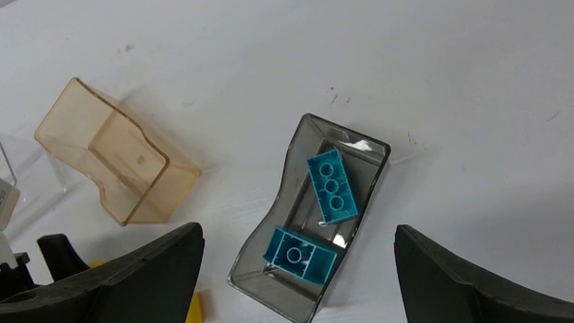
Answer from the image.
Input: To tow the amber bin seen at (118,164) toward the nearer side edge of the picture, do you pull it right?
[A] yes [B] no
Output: [B]
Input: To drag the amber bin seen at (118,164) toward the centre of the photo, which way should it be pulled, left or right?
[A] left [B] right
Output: [B]
